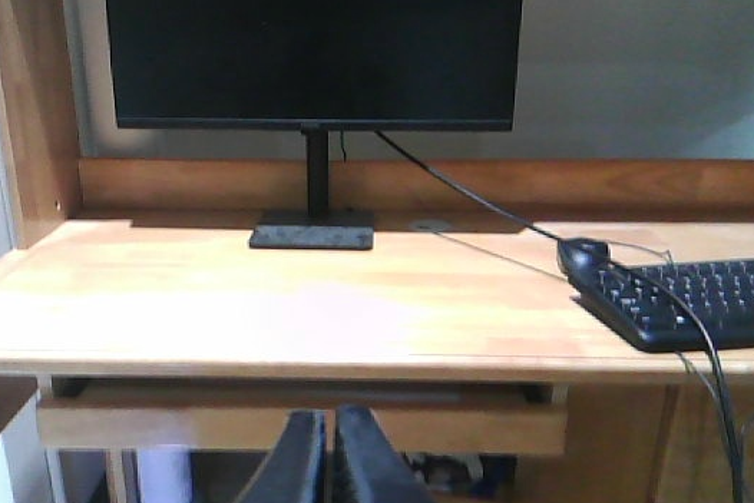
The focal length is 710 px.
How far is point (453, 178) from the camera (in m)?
1.138
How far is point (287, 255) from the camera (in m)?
0.942
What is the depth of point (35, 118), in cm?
97.2
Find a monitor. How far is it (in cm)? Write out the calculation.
Location: (316, 42)
Opposite edges: (113, 106), (515, 106)
Size in pixels = 515 - 113 = 402 px
Physical size ≈ 53.8 cm
Depth = focal length × physical size / size in pixels = 710 × 53.8 / 402 = 95.0 cm
